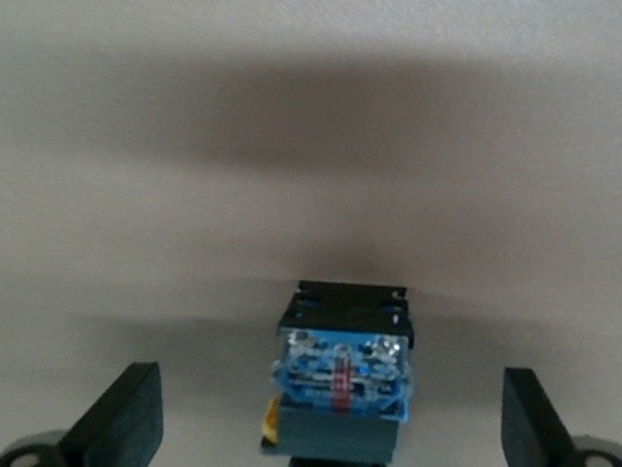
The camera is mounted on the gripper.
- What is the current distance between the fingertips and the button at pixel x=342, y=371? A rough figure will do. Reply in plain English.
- Around 2 cm to the button at pixel x=342, y=371.
